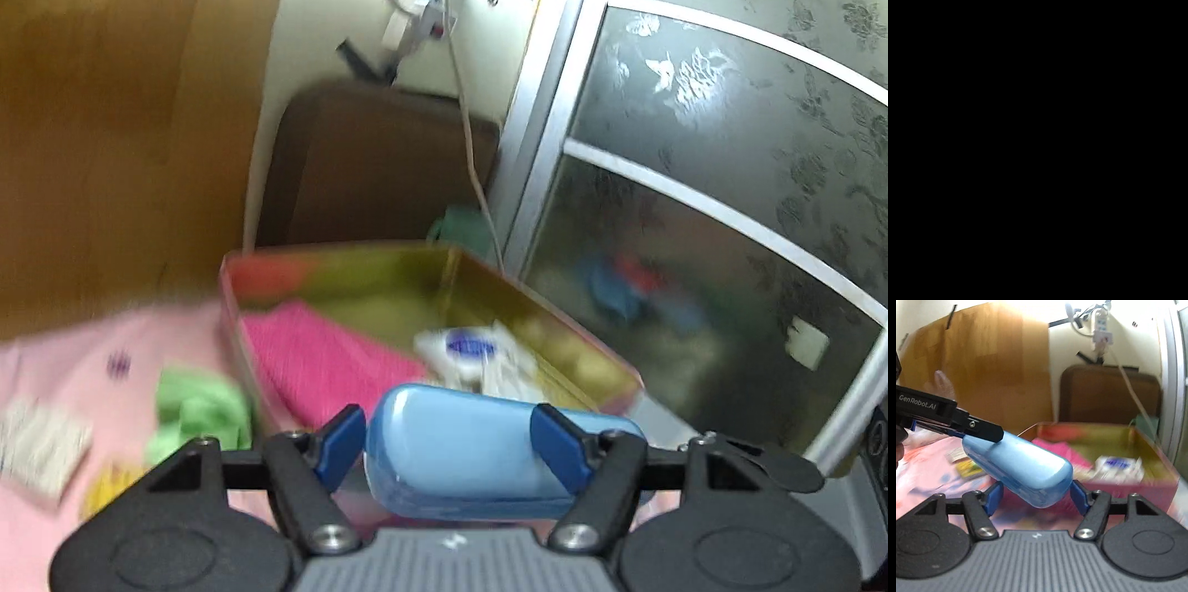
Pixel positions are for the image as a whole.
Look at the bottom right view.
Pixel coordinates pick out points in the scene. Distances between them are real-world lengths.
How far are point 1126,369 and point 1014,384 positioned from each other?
395 millimetres

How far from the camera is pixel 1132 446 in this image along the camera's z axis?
0.454 m

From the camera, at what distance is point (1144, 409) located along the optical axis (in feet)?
1.606

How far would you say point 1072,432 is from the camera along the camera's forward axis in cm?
50.9

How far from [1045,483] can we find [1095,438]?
0.407 m

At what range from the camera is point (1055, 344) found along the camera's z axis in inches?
19.25

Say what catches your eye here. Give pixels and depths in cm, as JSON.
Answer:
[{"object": "wooden panel", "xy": [983, 356], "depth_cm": 52.7}, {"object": "yellow pack", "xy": [968, 468], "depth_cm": 37.1}, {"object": "case", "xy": [1022, 466], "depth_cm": 13.8}]

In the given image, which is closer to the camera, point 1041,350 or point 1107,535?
point 1107,535

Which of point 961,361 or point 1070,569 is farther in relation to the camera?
point 961,361

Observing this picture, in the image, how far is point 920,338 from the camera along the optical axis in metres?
0.522

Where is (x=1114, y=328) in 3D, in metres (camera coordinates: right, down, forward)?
(0.257, -0.406, 0.440)

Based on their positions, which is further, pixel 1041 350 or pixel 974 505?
pixel 1041 350

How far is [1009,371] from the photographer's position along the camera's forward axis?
0.533 meters

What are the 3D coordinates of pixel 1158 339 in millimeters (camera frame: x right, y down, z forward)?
(444, -396, 414)

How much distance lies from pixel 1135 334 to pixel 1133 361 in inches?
4.42

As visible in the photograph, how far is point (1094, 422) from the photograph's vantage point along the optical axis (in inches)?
21.35

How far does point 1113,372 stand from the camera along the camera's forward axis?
47.7cm

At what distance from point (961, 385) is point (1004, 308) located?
1.157 feet
